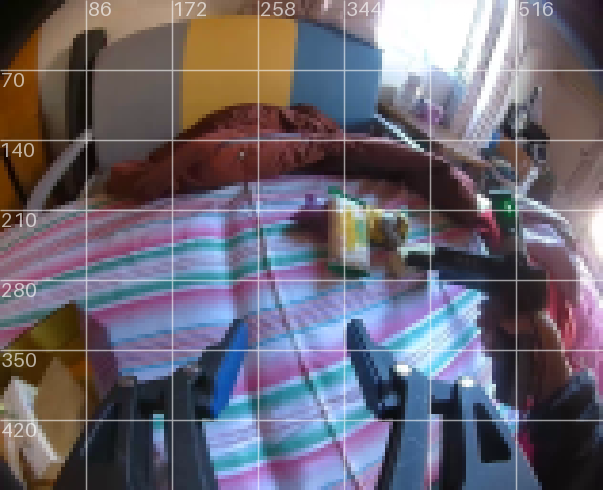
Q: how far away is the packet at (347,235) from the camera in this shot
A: 0.252 metres
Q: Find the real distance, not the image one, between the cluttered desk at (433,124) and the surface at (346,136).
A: 1.111 metres
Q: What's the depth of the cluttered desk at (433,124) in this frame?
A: 0.989 metres
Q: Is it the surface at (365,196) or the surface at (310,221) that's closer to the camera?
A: the surface at (310,221)
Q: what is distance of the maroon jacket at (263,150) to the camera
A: 0.301 metres
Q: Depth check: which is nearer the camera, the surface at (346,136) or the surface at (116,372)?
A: the surface at (116,372)
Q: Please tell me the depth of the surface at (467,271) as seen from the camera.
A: 0.164 metres
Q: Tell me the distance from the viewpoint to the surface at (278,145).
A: 0.314 metres
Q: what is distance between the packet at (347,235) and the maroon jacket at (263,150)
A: 0.173 metres
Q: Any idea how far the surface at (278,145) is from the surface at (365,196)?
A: 0.159 metres
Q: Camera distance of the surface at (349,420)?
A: 0.164 metres
